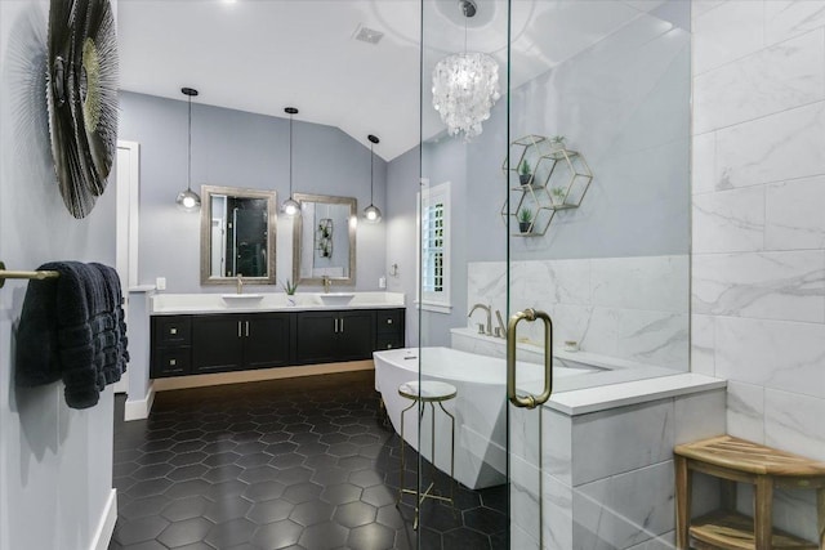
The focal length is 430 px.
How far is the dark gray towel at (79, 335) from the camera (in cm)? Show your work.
Endpoints: (72, 261), (72, 409)
Physical size ≈ 34.9 cm
Size in pixels = 409 - 261 = 148 px
Depth = focal length × physical size / size in pixels = 430 × 34.9 / 148 = 101.4 cm
